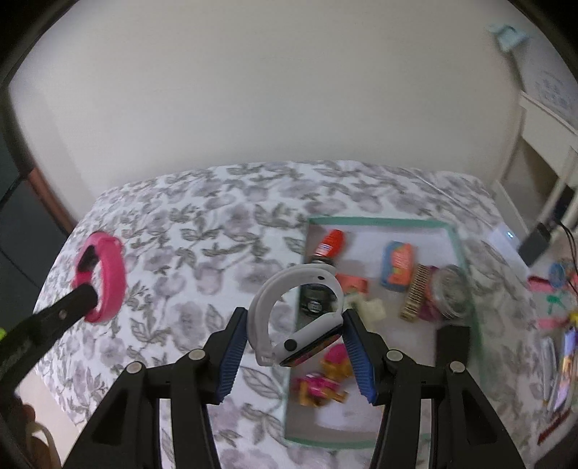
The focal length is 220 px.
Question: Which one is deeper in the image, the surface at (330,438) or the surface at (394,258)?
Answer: the surface at (394,258)

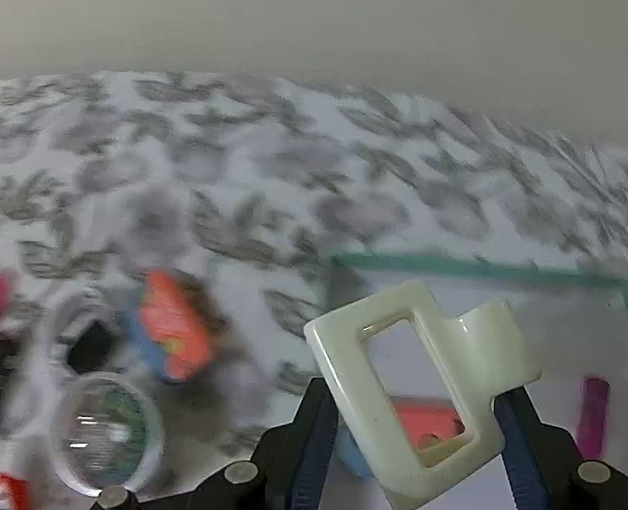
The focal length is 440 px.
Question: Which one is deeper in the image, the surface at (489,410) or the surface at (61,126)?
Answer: the surface at (61,126)

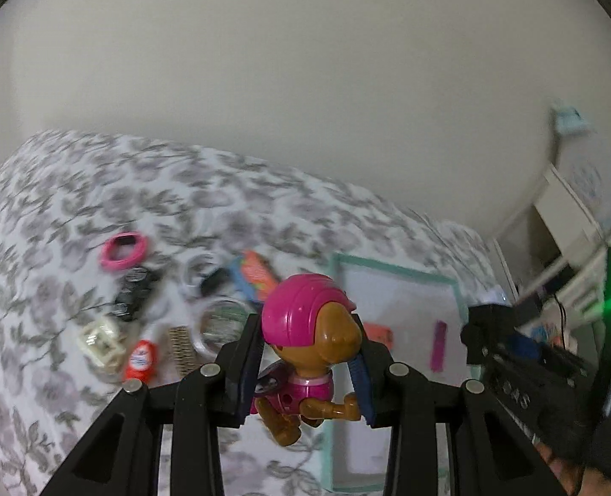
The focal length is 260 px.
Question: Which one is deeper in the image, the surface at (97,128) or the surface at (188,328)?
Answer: the surface at (97,128)

